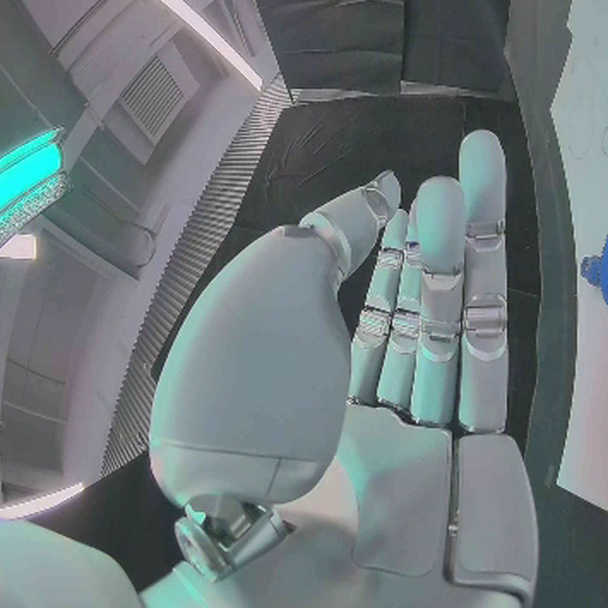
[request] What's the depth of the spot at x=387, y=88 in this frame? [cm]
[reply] 85.3 centimeters
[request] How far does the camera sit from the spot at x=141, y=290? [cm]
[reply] 140.3 centimeters
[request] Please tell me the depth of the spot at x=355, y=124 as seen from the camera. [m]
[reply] 0.933 meters
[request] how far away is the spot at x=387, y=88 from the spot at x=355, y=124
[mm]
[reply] 224 millimeters
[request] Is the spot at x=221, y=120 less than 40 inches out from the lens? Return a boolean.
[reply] False
